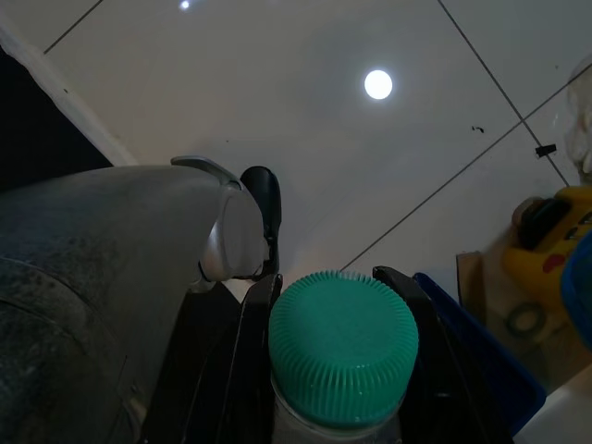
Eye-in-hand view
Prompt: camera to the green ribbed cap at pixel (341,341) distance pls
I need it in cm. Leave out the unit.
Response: 6.6

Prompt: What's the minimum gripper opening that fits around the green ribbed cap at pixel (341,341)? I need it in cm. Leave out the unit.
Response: 2.7

